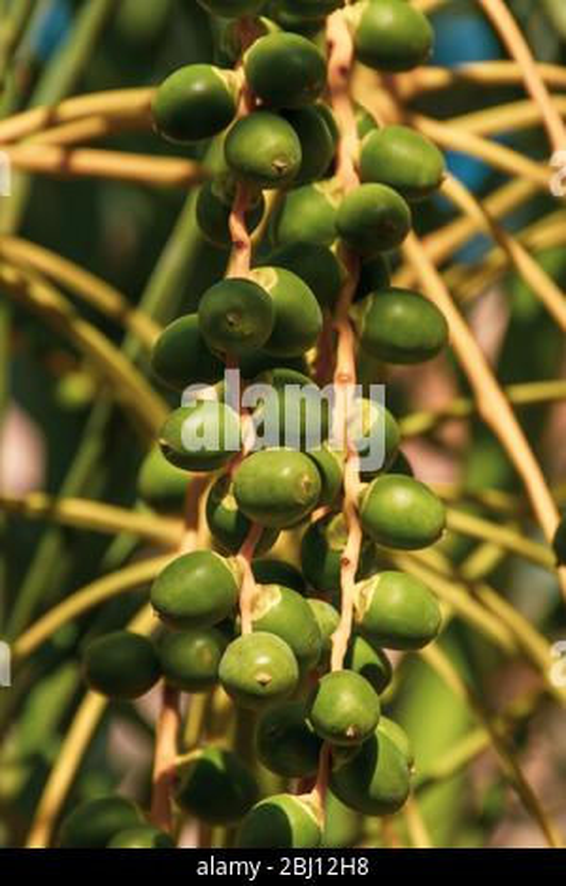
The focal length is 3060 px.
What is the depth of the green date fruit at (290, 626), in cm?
72.0
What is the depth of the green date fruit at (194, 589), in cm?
72.2
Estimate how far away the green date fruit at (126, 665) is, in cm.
81.1
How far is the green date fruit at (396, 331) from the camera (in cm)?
77.6
